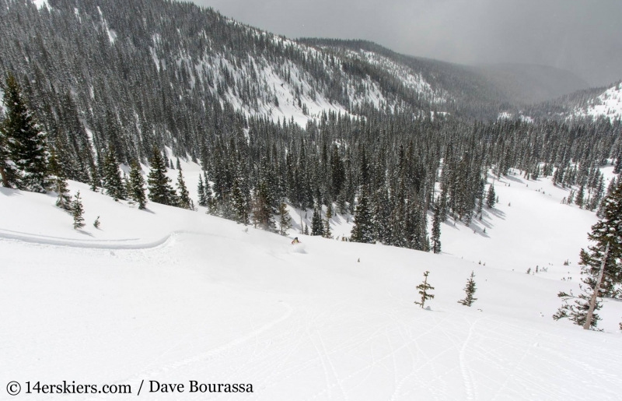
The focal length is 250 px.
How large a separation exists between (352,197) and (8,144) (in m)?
69.8

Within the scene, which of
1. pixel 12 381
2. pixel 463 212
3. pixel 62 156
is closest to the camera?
pixel 12 381

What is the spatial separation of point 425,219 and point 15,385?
243ft

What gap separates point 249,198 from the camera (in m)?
67.8

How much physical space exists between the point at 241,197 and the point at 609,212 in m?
45.7

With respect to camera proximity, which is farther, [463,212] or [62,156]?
[463,212]

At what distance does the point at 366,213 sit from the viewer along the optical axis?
165 feet

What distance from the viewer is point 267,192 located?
166 feet

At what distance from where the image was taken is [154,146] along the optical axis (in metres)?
36.5

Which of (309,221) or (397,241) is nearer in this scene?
(397,241)

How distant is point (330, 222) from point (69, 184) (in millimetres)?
55146

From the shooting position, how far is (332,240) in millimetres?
33438

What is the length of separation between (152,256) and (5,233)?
234 inches

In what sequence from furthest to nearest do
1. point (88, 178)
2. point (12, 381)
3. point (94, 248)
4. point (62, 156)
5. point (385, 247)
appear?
1. point (88, 178)
2. point (62, 156)
3. point (385, 247)
4. point (94, 248)
5. point (12, 381)

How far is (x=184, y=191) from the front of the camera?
49.7m

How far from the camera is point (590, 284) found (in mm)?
15625

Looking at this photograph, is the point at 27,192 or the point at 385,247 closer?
the point at 27,192

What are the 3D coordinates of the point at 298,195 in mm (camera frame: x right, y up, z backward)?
(-3669, 1657, -74750)

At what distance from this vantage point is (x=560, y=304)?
1039 inches

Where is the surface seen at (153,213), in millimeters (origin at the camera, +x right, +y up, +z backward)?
(-15653, -1314, -24406)

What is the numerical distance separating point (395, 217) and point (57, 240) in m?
54.4

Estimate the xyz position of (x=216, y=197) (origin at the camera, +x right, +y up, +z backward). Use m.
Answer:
(-28.48, 0.94, -74.00)

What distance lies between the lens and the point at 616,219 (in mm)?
14750
